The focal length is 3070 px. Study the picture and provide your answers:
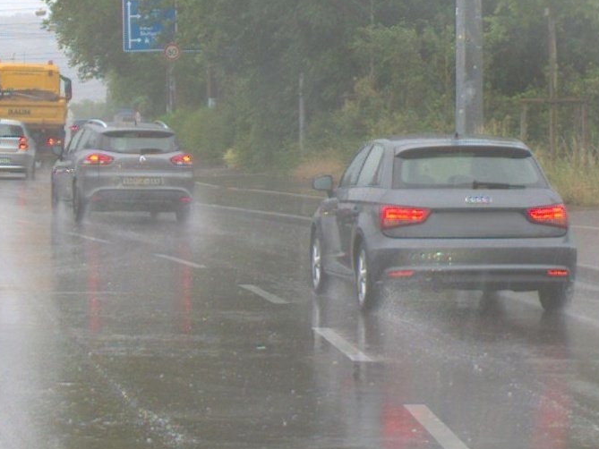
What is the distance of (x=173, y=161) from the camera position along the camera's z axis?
140ft

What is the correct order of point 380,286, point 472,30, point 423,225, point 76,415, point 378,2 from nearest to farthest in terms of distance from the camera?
point 76,415 → point 423,225 → point 380,286 → point 472,30 → point 378,2

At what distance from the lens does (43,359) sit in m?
19.6

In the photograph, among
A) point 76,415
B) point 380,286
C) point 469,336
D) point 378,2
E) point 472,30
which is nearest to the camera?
point 76,415

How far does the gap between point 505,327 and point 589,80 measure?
111 feet

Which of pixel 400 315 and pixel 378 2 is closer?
pixel 400 315

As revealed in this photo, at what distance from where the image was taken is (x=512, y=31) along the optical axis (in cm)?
5871

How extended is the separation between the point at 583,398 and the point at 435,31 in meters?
35.4

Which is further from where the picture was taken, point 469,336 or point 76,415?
point 469,336

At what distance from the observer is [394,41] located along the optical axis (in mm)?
58872

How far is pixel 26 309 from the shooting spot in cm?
1969

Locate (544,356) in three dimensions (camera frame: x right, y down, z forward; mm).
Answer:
(1850, 991, 23300)

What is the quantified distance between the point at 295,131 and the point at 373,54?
23.4ft

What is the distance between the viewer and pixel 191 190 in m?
42.9

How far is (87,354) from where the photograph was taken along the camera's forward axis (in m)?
20.3

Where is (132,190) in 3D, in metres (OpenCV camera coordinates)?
(-2.32, -0.48, 42.65)

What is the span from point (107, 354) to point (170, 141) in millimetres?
22827

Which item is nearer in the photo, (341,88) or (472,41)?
(472,41)

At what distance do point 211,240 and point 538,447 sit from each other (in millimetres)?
19954

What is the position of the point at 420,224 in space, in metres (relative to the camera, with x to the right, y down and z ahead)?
(0.92, 0.00, 23.32)

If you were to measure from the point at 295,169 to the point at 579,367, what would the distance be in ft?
153

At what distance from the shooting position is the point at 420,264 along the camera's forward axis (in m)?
23.2

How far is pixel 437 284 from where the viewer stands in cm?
2308
